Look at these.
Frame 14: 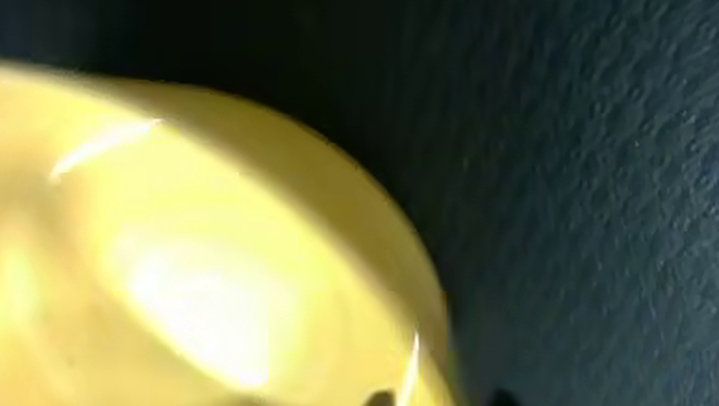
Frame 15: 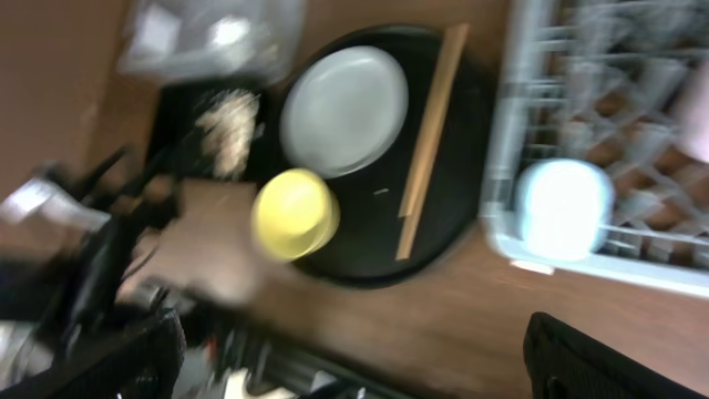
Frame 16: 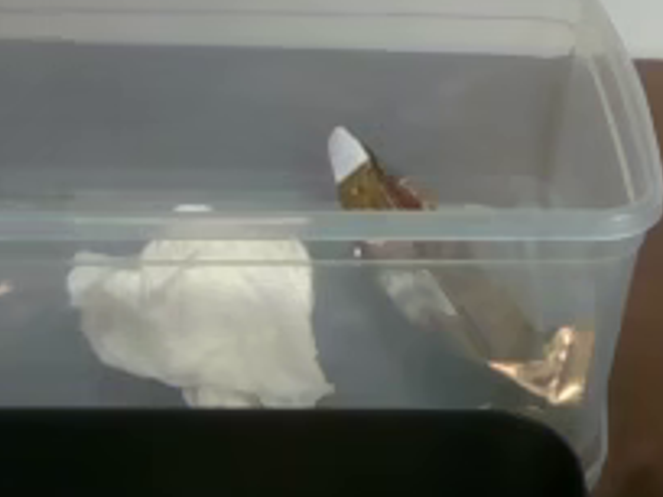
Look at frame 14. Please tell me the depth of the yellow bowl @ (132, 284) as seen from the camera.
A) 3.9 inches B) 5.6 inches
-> B) 5.6 inches
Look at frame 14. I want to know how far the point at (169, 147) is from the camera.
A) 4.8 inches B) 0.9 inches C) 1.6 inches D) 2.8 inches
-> A) 4.8 inches
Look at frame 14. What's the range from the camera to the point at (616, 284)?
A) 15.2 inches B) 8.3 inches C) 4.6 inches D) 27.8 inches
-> C) 4.6 inches
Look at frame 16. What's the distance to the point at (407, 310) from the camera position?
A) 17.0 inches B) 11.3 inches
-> B) 11.3 inches
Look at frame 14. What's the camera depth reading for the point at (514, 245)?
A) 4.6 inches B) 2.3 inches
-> A) 4.6 inches
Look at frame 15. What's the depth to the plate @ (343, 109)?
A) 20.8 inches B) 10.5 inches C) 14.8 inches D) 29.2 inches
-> A) 20.8 inches
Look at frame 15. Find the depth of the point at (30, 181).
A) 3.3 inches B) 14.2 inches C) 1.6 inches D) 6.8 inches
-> B) 14.2 inches
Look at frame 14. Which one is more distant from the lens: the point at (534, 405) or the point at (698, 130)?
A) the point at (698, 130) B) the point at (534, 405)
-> B) the point at (534, 405)
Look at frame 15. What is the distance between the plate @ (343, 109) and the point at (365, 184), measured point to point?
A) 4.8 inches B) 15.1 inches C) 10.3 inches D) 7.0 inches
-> A) 4.8 inches
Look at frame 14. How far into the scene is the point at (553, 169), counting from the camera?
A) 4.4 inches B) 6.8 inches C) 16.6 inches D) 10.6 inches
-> A) 4.4 inches
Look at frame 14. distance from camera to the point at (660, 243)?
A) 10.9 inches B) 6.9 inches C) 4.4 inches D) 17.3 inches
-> C) 4.4 inches
